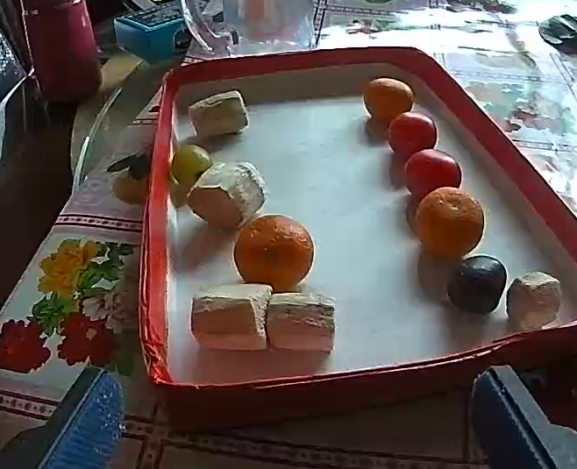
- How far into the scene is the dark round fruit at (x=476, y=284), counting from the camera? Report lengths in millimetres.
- ~226 millimetres
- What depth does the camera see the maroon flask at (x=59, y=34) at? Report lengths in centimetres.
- ~48.1 centimetres
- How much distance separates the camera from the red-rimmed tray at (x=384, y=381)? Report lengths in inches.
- ~7.4 inches
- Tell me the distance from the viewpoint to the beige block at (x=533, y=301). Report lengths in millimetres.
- ~217 millimetres
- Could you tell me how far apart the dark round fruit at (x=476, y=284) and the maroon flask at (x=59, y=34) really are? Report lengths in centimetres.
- ~45.9 centimetres
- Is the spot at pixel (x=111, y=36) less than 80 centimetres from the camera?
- yes
